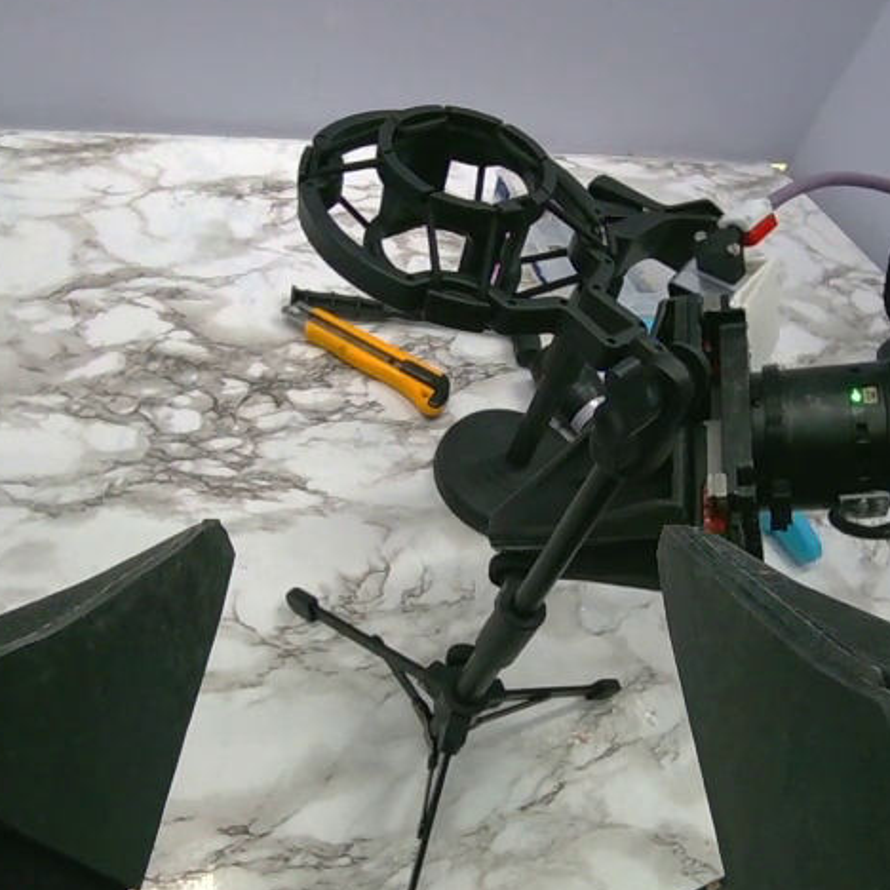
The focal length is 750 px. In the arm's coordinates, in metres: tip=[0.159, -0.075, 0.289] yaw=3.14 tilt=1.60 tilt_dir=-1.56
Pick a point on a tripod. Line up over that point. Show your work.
Tripod: at (457, 695)
Spot straight below the gripper: (320, 868)
Gap right in the image ≈ 0.049 m
Gap up in the image ≈ 0.062 m
Image right, in the arm's axes = (cos(yaw), sin(yaw)) = (cos(3.14), sin(3.14)) = (-1.000, 0.002)
Image up, in the arm's axes = (-sin(yaw), cos(yaw)) = (-0.002, -1.000)
Move = gap right × image right + gap up × image up = 0.049 × (-1.000, 0.002) + 0.062 × (-0.002, -1.000) = (-0.049, -0.062) m
New position = tip + move = (0.159, -0.075) + (-0.049, -0.062) = (0.110, -0.137) m
Length of the move = √((-0.049)² + (-0.062)²) = 0.079 m
Lined up before the move (within 0.02 m)? 0.079 ≥ 0.02, so no
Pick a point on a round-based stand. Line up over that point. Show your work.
Round-based stand: at (478, 480)
Spot straight below the gripper: (320, 868)
Gap right in the image ≈ 0.072 m
Gap up in the image ≈ 0.236 m
Image right, in the arm's axes = (cos(yaw), sin(yaw)) = (cos(3.14), sin(3.14)) = (-1.000, 0.002)
Image up, in the arm's axes = (-sin(yaw), cos(yaw)) = (-0.002, -1.000)
Move = gap right × image right + gap up × image up = 0.072 × (-1.000, 0.002) + 0.236 × (-0.002, -1.000) = (-0.072, -0.236) m
New position = tip + move = (0.159, -0.075) + (-0.072, -0.236) = (0.087, -0.311) m
Length of the move = √((-0.072)² + (-0.236)²) = 0.247 m
Lined up before the move (within 0.02 m)? 0.247 ≥ 0.02, so no
